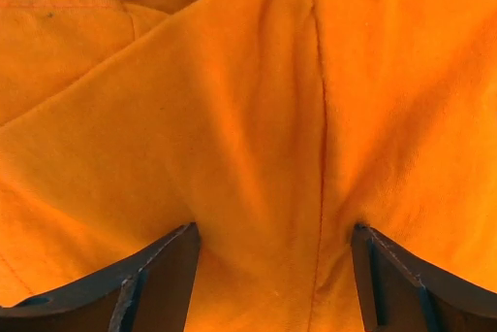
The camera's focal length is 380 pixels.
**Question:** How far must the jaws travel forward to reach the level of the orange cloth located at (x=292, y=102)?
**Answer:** 0.030 m along the approach axis.

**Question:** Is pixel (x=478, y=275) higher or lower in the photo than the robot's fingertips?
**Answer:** Pixel (x=478, y=275) is lower in the photo.

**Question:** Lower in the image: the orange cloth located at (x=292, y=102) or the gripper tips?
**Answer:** The gripper tips are lower in the image.

